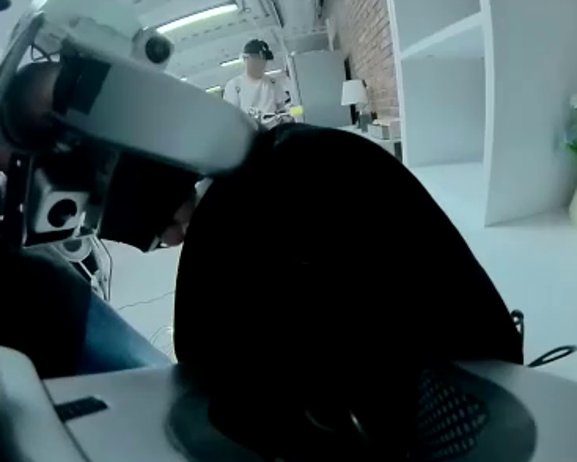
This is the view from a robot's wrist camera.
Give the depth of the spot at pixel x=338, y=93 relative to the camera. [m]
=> ~2.057 m
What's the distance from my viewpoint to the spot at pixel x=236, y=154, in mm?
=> ~79 mm
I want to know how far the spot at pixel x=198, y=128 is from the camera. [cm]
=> ~7.3 cm
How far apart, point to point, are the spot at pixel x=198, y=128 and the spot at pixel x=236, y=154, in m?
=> ~0.015 m
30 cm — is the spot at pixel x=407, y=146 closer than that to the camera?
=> no
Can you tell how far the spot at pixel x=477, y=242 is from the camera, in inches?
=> ~8.5 in
